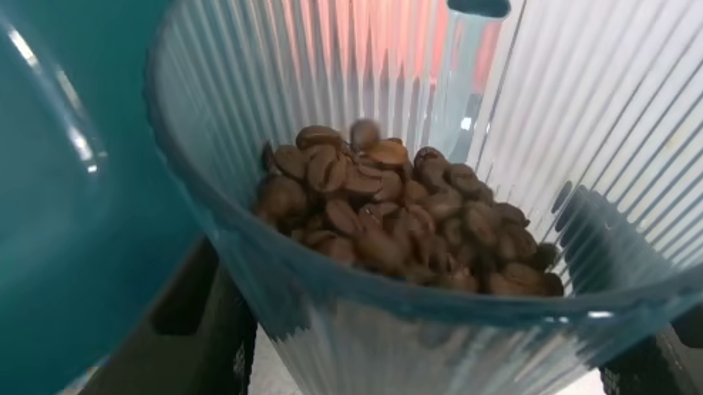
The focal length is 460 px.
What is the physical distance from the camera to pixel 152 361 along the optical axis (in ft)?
0.239

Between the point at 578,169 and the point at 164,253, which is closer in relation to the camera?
the point at 578,169

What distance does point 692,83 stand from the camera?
3.72 inches

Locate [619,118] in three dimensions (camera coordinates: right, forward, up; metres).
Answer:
(0.067, 0.111, 0.020)

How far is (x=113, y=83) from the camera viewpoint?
0.196 m

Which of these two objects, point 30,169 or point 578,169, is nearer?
point 578,169

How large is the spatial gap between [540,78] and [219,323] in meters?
0.105

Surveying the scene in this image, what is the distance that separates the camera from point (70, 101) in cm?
20.3

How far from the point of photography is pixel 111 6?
0.604 feet

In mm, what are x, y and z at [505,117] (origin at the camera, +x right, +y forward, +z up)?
(47, 138, 24)

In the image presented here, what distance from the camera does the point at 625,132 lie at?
0.110 m

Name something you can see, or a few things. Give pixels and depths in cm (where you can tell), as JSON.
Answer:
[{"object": "cup", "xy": [498, 127], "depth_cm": 14.1}, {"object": "basin wall", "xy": [13, 171], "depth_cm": 19.1}, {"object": "solid", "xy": [397, 220]}]

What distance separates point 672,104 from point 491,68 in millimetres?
50

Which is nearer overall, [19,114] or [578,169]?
[578,169]

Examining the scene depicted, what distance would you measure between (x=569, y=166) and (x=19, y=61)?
0.692ft

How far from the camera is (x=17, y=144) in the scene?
0.633ft

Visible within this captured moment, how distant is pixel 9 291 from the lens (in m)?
0.179

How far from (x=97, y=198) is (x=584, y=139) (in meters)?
0.191
